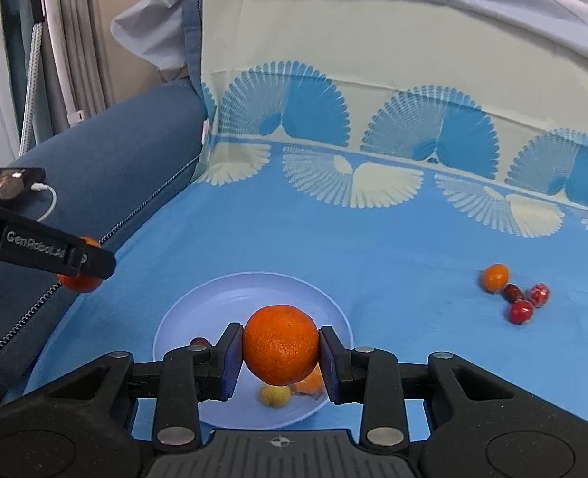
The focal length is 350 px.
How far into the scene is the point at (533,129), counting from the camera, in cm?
56.1
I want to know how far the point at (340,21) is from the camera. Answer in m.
0.582
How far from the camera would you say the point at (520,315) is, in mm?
365
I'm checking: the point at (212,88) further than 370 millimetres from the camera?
yes
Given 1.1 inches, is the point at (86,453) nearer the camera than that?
no
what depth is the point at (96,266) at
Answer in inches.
6.5
